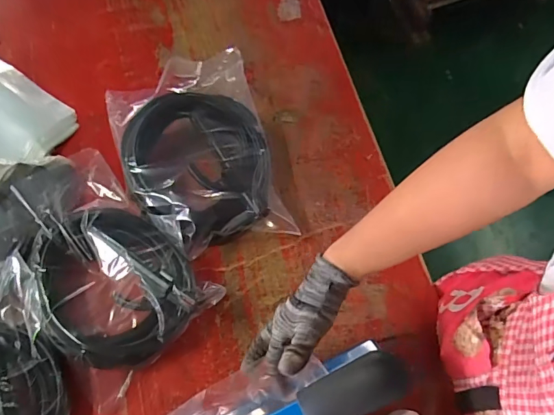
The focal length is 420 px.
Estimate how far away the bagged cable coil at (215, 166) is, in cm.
65.2
